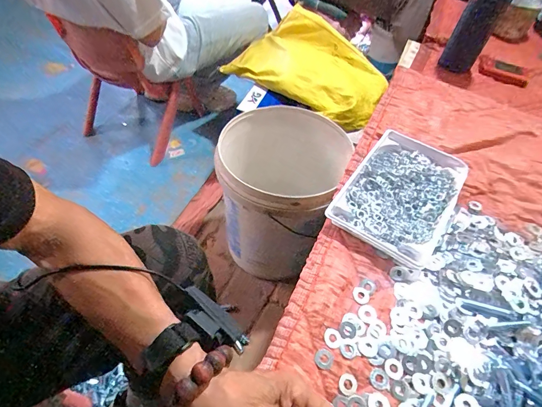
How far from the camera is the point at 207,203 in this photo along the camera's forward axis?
110.8cm

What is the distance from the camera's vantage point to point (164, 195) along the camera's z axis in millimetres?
1120

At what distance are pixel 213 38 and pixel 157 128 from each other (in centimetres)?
37.7

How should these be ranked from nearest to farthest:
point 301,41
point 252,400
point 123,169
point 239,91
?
point 252,400 < point 301,41 < point 123,169 < point 239,91

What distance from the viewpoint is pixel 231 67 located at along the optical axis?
3.328ft

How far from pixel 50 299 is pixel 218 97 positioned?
940 millimetres

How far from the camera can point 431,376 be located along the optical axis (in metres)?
0.397

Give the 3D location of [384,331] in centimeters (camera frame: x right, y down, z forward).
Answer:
(14.0, 15.7, 42.5)

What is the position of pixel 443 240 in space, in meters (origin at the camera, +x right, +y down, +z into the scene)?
(0.248, 0.053, 0.499)

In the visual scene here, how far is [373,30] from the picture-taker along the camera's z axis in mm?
1334

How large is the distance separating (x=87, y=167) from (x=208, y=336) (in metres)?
1.006

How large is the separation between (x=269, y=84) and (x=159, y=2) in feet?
1.179

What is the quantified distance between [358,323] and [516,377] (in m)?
0.172

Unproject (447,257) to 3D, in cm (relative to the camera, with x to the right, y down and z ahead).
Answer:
(24.5, 7.4, 48.2)

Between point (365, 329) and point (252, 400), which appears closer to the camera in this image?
point (252, 400)

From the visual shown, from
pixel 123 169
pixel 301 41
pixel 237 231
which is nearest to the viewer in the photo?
pixel 237 231

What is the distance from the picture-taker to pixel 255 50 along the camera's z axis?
1103 millimetres

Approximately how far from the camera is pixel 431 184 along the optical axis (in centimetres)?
55.6

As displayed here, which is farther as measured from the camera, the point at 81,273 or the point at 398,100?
the point at 398,100

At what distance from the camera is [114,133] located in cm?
122.1

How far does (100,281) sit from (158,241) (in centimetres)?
8.5

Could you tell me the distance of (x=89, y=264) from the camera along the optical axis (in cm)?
33.8

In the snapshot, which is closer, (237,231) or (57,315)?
(57,315)
